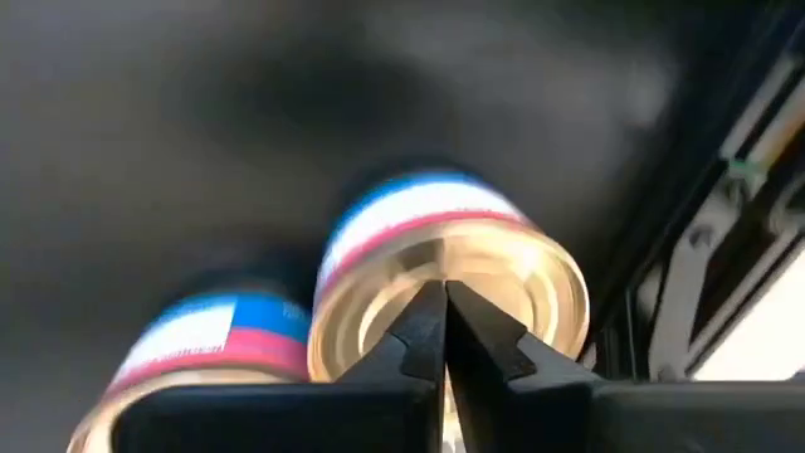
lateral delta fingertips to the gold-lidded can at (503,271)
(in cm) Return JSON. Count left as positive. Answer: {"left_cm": -1.7}
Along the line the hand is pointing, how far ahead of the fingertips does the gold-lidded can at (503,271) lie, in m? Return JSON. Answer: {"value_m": 0.010}
